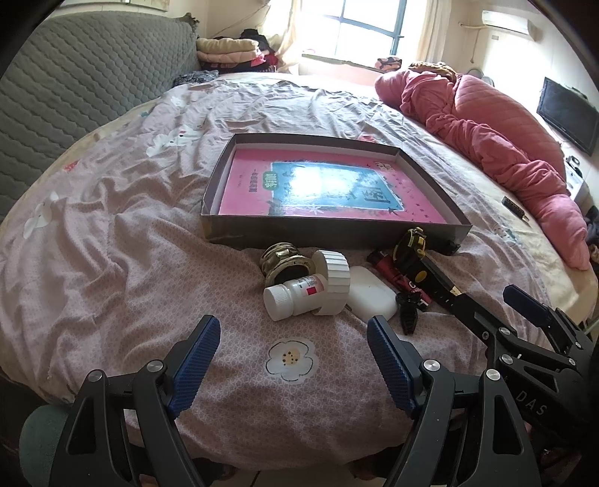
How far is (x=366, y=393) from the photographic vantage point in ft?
0.452

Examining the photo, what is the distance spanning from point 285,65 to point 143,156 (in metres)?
2.418

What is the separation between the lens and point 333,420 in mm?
127

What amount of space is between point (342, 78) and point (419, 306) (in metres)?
3.053

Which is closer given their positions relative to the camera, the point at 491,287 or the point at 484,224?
the point at 491,287

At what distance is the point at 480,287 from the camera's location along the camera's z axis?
19.4 cm

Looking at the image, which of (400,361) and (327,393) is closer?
(400,361)

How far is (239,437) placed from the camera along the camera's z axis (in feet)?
0.373

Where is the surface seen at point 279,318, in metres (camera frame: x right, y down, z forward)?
(-0.012, 0.044, 0.161)

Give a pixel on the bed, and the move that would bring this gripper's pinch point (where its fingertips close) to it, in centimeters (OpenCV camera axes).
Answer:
[112, 262], offset (-17.9, -2.9, 4.4)

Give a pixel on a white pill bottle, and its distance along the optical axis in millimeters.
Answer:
[292,298], 162 millimeters

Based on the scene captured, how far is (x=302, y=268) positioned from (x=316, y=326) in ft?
0.158

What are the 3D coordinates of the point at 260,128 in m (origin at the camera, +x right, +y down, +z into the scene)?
(-0.077, -0.283, 0.449)

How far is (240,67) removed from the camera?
1338mm

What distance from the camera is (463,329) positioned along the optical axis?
165 mm

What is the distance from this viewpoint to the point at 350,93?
849 millimetres

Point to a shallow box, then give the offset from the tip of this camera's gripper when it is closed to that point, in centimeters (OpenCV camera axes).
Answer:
(325,232), offset (2.7, -5.7, 7.6)

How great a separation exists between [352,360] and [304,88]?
103.2 centimetres

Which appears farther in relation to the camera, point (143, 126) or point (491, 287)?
point (143, 126)

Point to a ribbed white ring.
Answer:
(334, 283)

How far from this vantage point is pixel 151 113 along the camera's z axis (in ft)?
1.456

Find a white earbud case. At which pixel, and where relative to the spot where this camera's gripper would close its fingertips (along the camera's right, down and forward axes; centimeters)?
(372, 298), offset (6.2, -0.2, 4.7)
